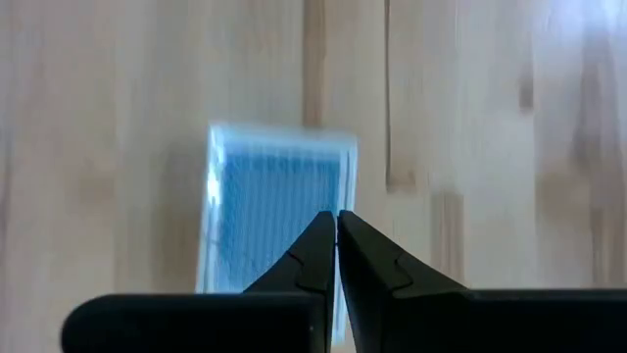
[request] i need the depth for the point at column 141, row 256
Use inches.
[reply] 6.2 in
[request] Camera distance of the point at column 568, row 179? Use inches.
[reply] 7.6 in
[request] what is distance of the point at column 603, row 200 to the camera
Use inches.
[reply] 7.8 in
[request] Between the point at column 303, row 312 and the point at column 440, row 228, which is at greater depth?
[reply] the point at column 440, row 228
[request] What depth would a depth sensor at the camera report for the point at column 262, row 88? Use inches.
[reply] 6.5 in
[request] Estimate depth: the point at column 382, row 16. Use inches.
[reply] 6.8 in
